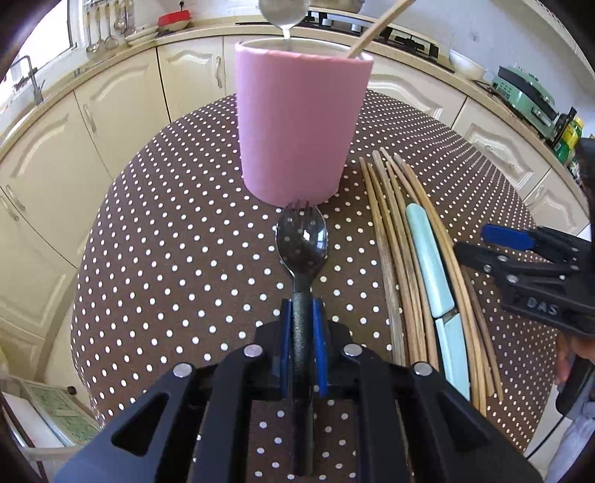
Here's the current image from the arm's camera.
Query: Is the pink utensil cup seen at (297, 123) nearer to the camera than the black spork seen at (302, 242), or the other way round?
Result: the pink utensil cup
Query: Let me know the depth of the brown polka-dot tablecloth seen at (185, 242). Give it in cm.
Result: ~13.6 cm
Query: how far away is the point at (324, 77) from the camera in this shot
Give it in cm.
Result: ~8.7 cm
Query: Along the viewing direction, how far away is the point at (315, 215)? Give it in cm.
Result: ~14.8 cm
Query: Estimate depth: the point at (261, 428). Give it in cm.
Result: ~8.7 cm
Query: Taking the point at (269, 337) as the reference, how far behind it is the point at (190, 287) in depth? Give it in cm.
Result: ~3.5 cm
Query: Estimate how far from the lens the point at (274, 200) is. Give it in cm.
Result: ~15.6 cm
